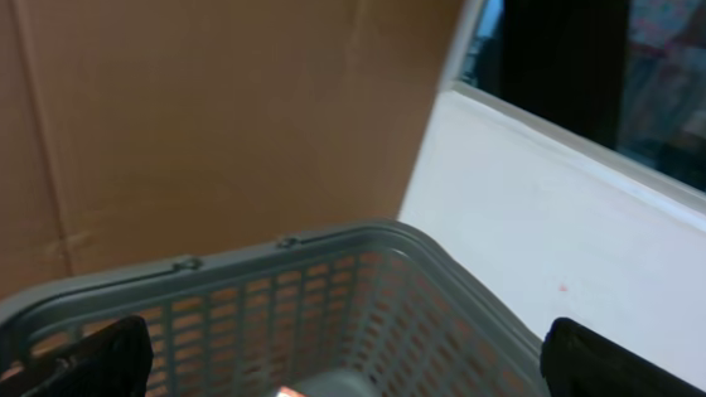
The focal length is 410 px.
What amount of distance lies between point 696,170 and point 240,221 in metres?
0.656

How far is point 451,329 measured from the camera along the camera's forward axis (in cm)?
44.7

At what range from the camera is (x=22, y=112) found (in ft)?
1.289

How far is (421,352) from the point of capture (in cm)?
48.7

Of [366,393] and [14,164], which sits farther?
[366,393]

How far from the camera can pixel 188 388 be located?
443mm

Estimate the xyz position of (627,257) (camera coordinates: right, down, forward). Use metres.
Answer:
(0.379, 0.082, 0.570)

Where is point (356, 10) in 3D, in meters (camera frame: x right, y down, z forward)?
(0.004, -0.253, 0.549)

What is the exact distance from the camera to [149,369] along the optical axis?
94 millimetres

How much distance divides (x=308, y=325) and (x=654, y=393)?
472 millimetres

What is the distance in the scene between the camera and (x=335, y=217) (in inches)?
29.80

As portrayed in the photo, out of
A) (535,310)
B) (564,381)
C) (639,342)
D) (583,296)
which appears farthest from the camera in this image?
(535,310)

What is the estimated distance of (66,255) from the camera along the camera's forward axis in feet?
1.626

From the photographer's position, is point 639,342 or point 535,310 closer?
point 639,342

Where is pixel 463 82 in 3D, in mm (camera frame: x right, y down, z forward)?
(198, -209, 740)

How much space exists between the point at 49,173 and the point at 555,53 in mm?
732

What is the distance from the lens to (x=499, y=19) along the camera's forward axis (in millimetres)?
726

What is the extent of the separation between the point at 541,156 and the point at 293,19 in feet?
1.389

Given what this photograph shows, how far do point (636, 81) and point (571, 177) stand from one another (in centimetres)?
16.4

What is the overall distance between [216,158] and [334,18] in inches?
9.57

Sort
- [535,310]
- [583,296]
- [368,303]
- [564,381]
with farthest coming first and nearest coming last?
[535,310] → [583,296] → [368,303] → [564,381]

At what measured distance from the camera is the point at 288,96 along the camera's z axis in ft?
1.833

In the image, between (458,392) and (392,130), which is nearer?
(458,392)
